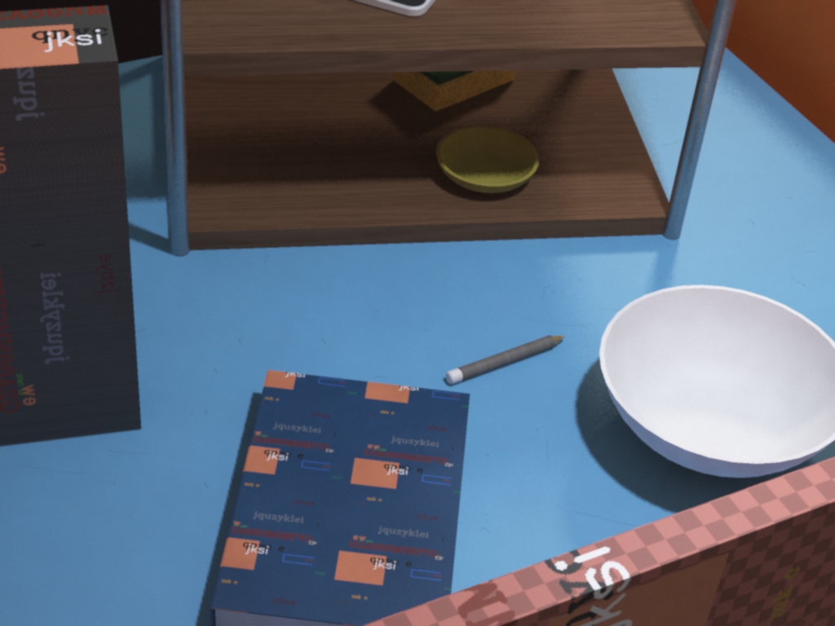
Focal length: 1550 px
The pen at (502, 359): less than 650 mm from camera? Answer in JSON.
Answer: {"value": false}
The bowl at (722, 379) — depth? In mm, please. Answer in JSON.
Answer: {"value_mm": 1084}
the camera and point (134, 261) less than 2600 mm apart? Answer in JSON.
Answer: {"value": true}
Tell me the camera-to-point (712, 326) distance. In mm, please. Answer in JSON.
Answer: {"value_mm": 1089}
